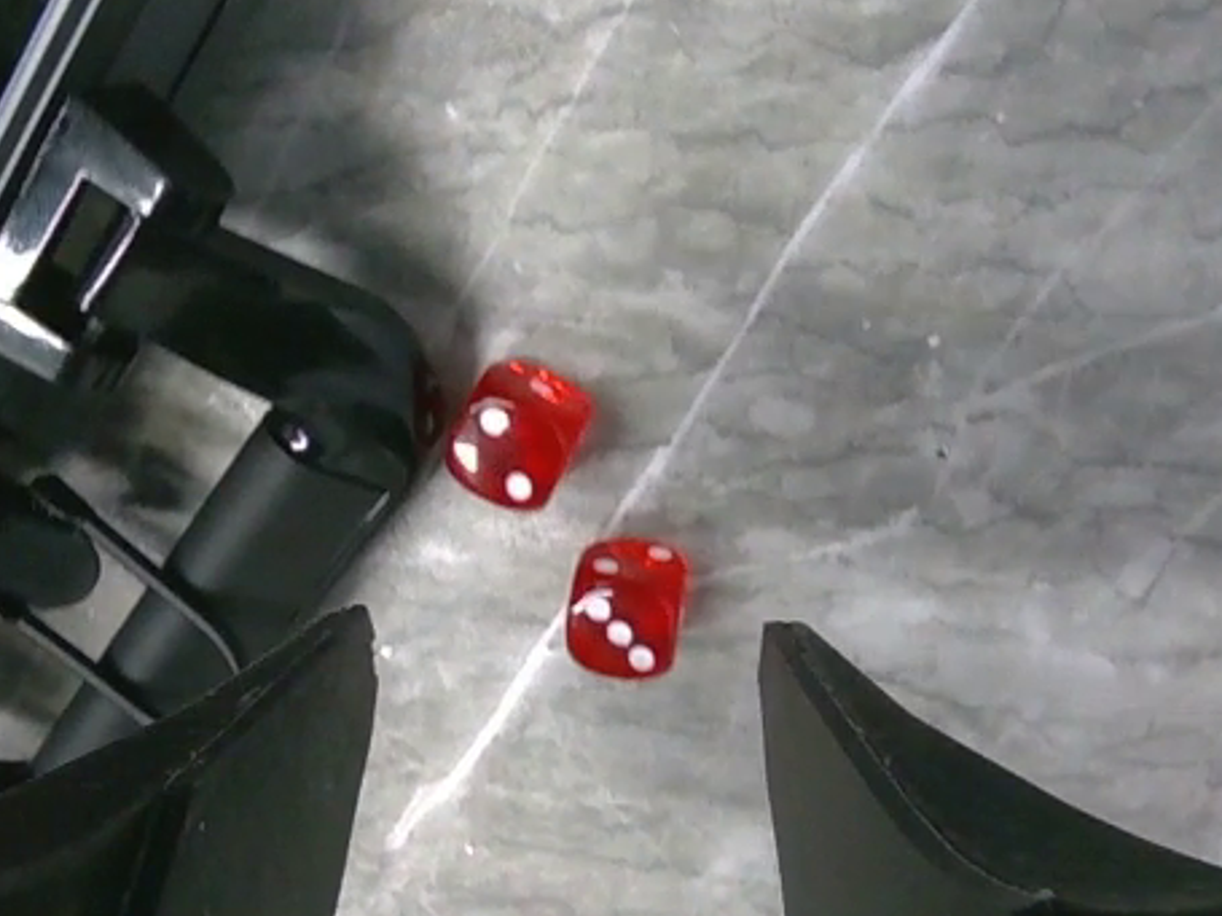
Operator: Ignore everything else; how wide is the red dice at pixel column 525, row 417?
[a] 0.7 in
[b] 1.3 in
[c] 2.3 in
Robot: [a] 0.7 in
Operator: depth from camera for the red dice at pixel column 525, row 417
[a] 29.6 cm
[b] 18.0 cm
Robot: [b] 18.0 cm
